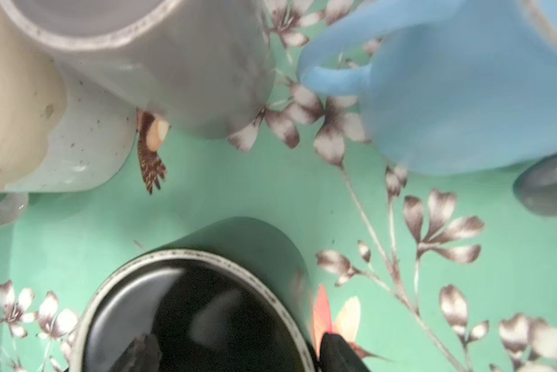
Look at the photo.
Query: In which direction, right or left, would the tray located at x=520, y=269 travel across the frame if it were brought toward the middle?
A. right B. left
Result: B
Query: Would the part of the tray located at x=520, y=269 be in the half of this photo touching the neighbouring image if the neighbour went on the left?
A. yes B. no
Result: B
